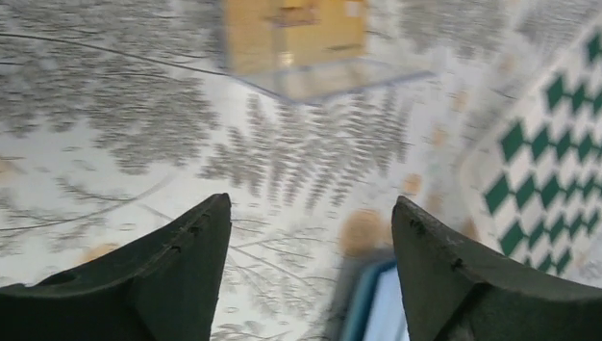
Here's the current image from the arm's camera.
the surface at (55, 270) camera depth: 20.3 cm
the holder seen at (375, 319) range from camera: 32.2 cm
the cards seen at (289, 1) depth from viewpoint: 21.1 cm
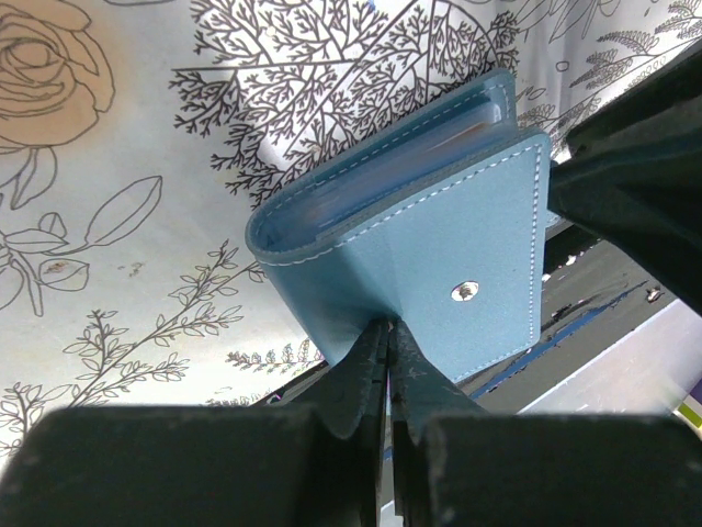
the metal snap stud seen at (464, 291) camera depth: 14.1 cm
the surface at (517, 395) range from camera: 26.3 cm
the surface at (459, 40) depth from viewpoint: 11.0 cm
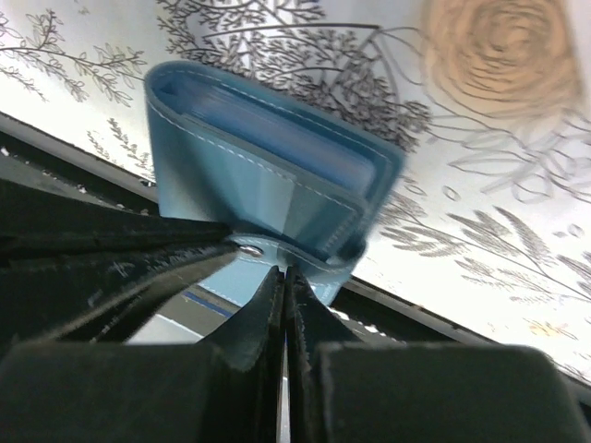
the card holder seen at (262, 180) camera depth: 10.7 cm
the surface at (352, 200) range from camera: 10.3 cm
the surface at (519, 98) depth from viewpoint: 9.1 cm
